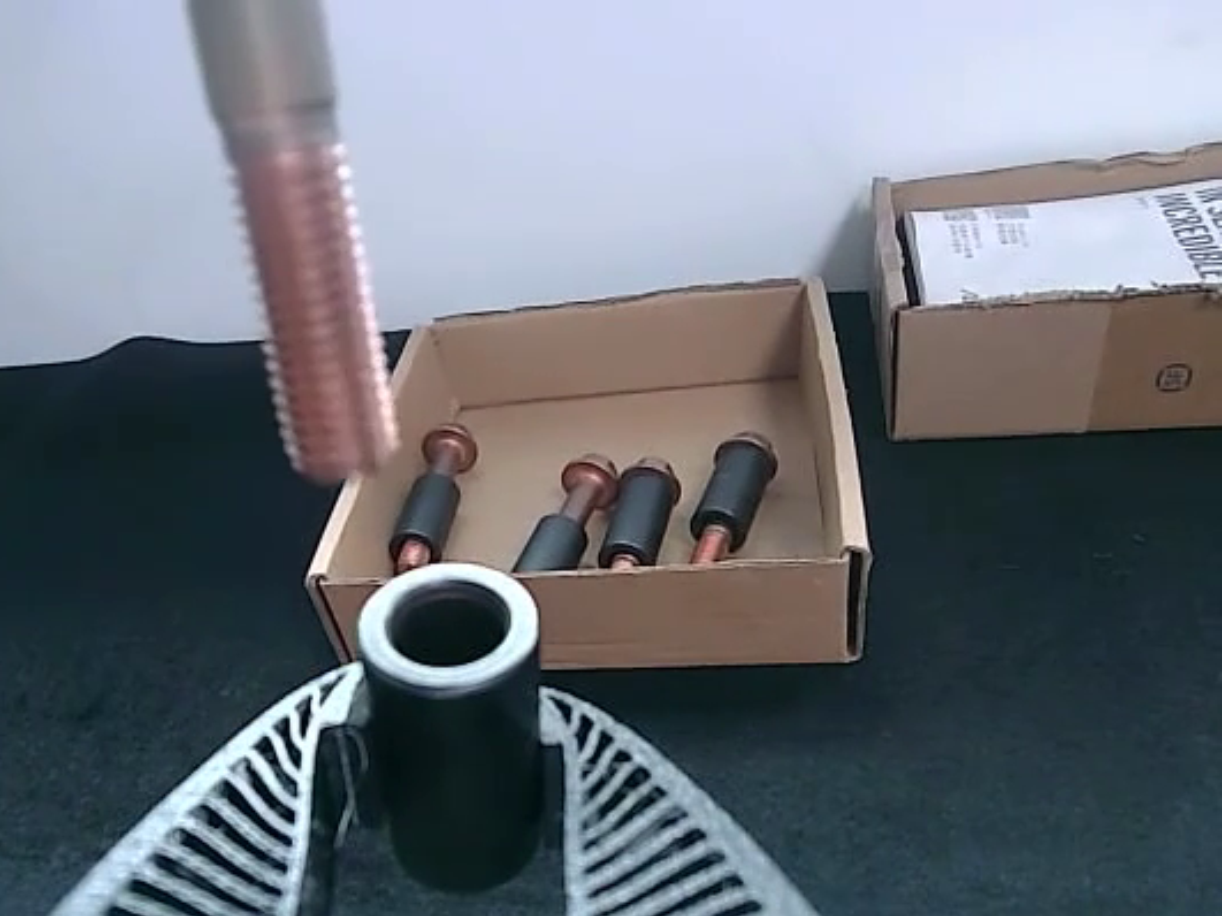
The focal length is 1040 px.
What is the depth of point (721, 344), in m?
0.396
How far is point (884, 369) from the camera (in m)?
0.362
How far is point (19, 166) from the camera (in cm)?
48.7
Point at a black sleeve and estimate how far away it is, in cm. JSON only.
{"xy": [452, 783], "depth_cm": 12.0}
